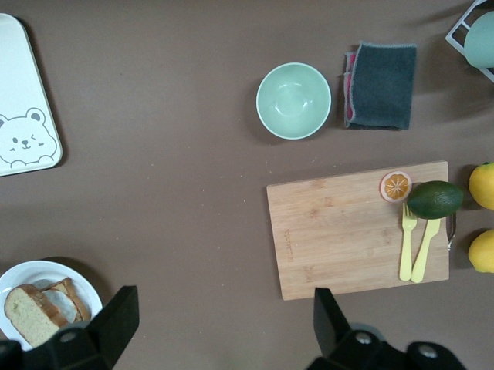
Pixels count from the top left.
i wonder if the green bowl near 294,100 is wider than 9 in Nope.
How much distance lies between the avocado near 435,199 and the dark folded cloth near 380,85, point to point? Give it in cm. That's roughly 21.0 cm.
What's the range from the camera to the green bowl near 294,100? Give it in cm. Estimated at 51.4 cm.
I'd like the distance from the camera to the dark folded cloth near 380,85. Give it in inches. The depth is 19.6 in.
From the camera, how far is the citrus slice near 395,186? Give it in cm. Roughly 53.4 cm from the viewpoint.
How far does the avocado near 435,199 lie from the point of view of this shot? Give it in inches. It's about 19.0 in away.
